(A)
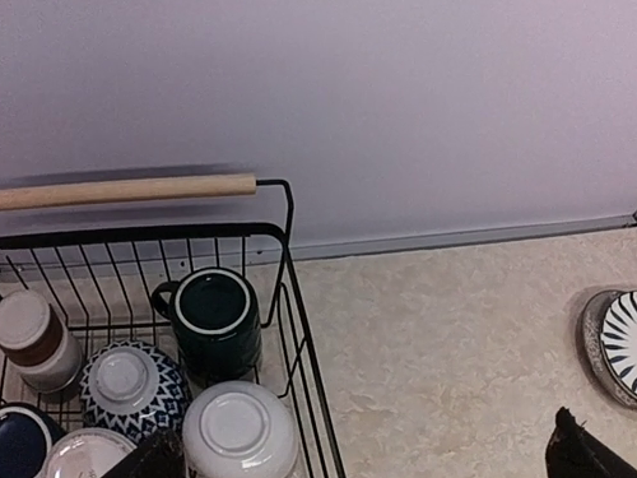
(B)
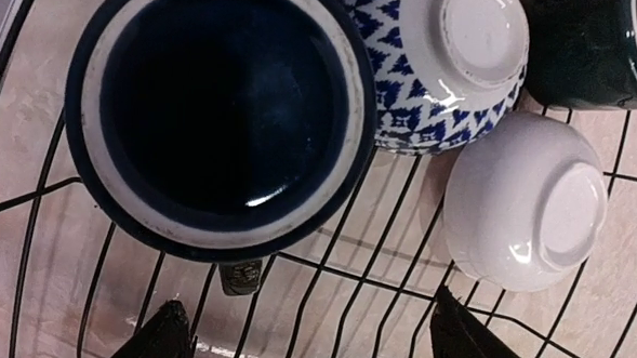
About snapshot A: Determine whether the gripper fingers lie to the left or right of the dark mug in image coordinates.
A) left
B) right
B

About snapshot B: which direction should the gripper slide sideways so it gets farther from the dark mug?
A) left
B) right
A

